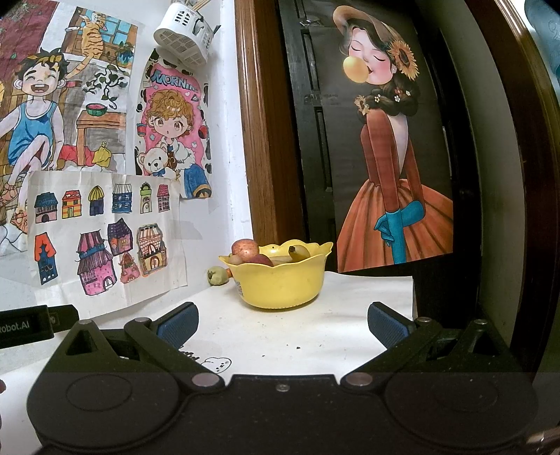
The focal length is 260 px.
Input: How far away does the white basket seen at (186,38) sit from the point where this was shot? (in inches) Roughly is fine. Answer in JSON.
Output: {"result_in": 19}
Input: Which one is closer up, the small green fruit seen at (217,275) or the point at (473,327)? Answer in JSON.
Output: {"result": "point at (473,327)"}
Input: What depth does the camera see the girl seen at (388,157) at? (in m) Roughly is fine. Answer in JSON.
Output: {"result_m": 0.95}
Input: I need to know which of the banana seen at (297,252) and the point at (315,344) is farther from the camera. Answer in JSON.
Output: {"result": "banana seen at (297,252)"}
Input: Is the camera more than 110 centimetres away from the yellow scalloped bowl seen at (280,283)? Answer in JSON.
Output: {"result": false}
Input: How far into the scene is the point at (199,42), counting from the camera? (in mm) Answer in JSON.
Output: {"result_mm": 515}
